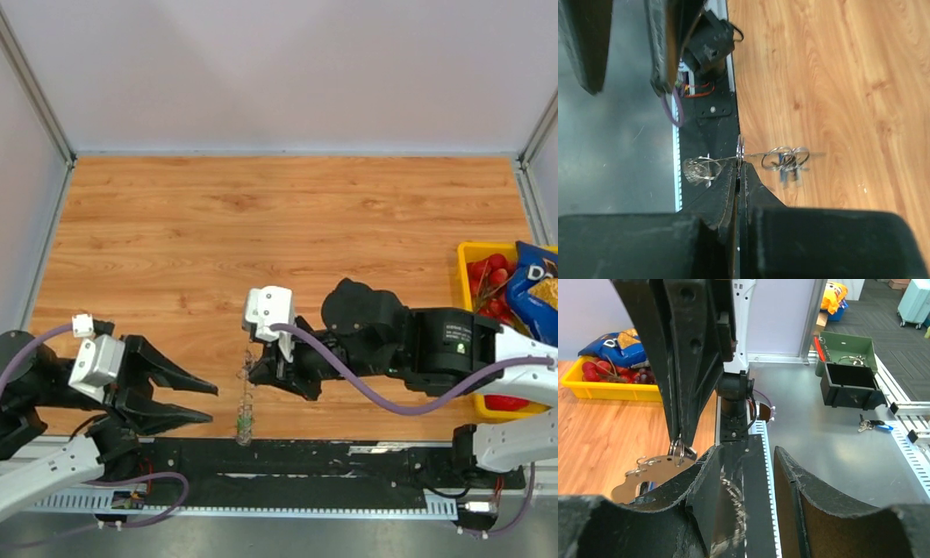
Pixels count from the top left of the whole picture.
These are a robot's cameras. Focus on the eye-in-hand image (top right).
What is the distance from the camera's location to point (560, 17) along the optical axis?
10.0 cm

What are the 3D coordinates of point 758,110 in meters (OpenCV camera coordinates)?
(0.028, -0.057, 0.493)

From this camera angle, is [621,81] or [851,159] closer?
[851,159]

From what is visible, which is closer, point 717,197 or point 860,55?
point 717,197

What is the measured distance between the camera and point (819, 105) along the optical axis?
49.0cm

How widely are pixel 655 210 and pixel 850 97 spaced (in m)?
0.43

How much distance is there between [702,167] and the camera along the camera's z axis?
1.525 ft

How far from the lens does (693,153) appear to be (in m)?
0.47

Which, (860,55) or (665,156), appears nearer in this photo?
(665,156)

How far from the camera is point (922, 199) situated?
44.1cm

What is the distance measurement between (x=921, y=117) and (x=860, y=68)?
0.479ft

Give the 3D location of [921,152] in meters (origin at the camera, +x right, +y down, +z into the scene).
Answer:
(0.324, 0.024, 0.460)

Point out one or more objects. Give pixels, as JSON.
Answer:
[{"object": "thin silver keyring", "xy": [740, 145]}]

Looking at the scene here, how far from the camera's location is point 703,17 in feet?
1.22

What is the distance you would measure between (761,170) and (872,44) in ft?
1.15

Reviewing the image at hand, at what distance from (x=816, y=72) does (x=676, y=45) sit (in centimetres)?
43.3

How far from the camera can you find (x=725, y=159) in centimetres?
46.3

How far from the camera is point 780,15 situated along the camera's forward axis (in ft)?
1.78
